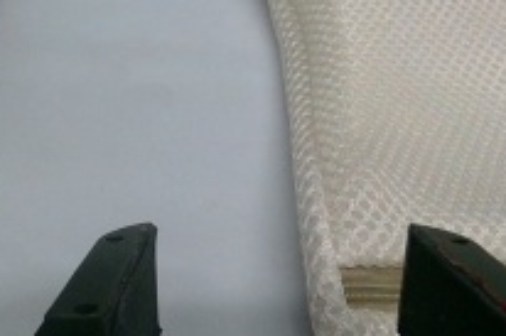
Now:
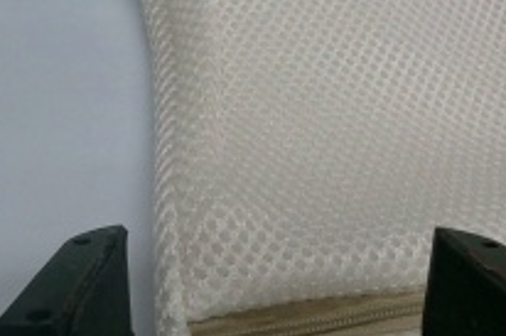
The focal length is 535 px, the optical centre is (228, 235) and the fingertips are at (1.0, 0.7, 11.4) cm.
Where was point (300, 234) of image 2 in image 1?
[438, 203]
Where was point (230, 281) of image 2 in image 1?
[377, 234]
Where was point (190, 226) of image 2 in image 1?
[337, 184]
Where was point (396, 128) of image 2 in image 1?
out of view
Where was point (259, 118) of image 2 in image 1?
[387, 109]
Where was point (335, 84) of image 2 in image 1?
[456, 86]
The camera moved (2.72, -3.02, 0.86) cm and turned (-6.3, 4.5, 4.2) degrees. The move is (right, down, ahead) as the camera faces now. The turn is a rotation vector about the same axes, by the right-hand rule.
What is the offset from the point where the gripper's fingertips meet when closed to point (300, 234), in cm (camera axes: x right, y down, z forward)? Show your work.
Same point in image 1: (438, 203)
Lens distortion: small
Without the rotation = (438, 203) rotated by (6.3, -4.5, -4.2) degrees = (388, 131)
Disparity in y = 131 - 234 = -103 px
Pixels from centre = 131 - 235 = -104 px
Depth = (focal length · move down - pixels from centre · move ahead) / disparity = (535 · (-3.02) - (-104) · 0.86) / (-103) = (-1615.7 - (-89.44)) / (-103) = -1526.26 / (-103) = 14.8 cm
Right of the camera = (x - centre x) · depth / focal length = (300 - 228) · 14.8 / 535 = 2.0 cm
Down from the camera = (y - centre y) · depth / focal length = (234 - 235) · 14.8 / 535 = 0.0 cm
From the fingertips = (right, down, depth) - fingertips = (2.0, 0.0, 14.8) - (1.0, 0.7, 11.4) = (1.0, -0.7, 3.4) cm
Between the fingers? no
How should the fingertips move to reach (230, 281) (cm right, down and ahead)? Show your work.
Same point in image 1: (377, 234)
Lens distortion: small
Without the rotation = (377, 234) rotated by (6.3, -4.5, -4.2) degrees = (331, 166)
Disparity in y = 166 - 281 = -115 px
Pixels from centre = 166 - 235 = -69 px
Depth = (focal length · move down - pixels from centre · move ahead) / disparity = (535 · (-3.02) - (-69) · 0.86) / (-115) = (-1615.7 - (-59.34)) / (-115) = -1556.36 / (-115) = 13.5 cm
Right of the camera = (x - centre x) · depth / focal length = (230 - 228) · 13.5 / 535 = 0.1 cm
Down from the camera = (y - centre y) · depth / focal length = (281 - 235) · 13.5 / 535 = 1.2 cm
From the fingertips = (right, down, depth) - fingertips = (0.1, 1.2, 13.5) - (1.0, 0.7, 11.4) = (-0.9, 0.5, 2.1) cm
Between the fingers? no
